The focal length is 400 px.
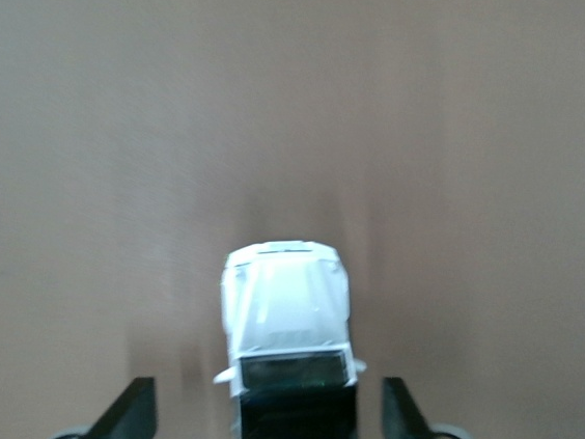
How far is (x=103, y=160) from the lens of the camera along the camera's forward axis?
189 millimetres

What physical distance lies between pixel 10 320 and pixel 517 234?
251 millimetres

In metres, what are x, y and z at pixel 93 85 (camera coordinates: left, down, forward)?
(0.093, -0.063, 0.190)

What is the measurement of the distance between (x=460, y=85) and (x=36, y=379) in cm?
25.1

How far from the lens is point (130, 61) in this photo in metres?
0.19

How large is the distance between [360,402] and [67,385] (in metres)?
0.14

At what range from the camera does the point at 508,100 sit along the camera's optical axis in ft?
0.69

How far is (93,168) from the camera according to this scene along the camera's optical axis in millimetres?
188

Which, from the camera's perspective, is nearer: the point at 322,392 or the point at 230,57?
the point at 322,392

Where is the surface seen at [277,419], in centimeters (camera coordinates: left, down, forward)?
(0.5, 6.4, 12.6)

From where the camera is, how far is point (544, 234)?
0.686 feet

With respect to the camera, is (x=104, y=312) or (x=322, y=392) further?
(x=104, y=312)

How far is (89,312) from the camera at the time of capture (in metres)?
0.18

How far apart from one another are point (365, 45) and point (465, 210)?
98mm

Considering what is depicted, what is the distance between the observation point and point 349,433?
0.422 ft

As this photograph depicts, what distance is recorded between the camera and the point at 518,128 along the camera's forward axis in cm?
21.1

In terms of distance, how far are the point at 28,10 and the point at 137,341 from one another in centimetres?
16.2

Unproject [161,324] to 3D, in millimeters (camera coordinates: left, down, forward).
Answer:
(62, 50, 188)

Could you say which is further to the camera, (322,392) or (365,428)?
(365,428)

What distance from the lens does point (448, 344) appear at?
7.93 inches

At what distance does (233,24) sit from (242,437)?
0.591 feet
